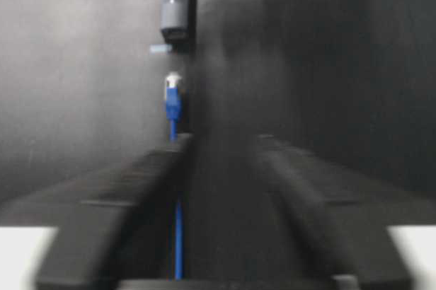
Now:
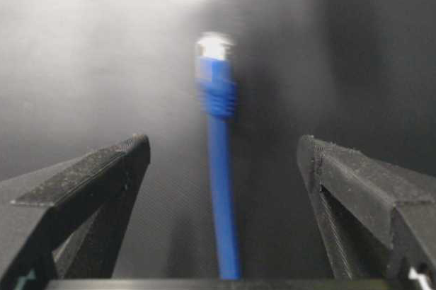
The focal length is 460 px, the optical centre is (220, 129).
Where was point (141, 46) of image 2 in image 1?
[130, 80]
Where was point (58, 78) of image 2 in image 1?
[79, 99]
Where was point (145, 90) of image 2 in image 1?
[132, 106]
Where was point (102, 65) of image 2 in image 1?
[106, 91]
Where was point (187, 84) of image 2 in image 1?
[158, 103]
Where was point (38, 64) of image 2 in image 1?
[66, 90]
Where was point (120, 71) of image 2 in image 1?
[117, 95]
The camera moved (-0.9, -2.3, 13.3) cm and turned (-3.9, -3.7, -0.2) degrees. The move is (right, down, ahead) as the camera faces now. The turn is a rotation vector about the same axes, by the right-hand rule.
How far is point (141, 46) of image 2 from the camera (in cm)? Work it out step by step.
Match in image 1: (130, 80)
Lens distortion: small
With the camera's turn undone = (130, 80) rotated by (3.9, 3.7, 0.2) degrees = (160, 48)
Parallax in x = 160 - 141 = 19 px
Pixels from centre = 160 - 220 = -60 px
Depth = (focal length · move right - pixels from centre · move ahead) / parallax = (460 · (-0.9) - (-60) · 13.3) / 19 = (-414 - (-798)) / 19 = 384 / 19 = 20.2 cm
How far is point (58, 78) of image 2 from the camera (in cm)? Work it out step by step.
Match in image 1: (79, 99)
Lens distortion: small
With the camera's turn undone = (79, 99) rotated by (3.9, 3.7, 0.2) degrees = (110, 68)
Parallax in x = 110 - 58 = 52 px
Pixels from centre = 110 - 220 = -110 px
Depth = (focal length · move right - pixels from centre · move ahead) / parallax = (460 · (-0.9) - (-110) · 13.3) / 52 = (-414 - (-1463)) / 52 = 1049 / 52 = 20.2 cm
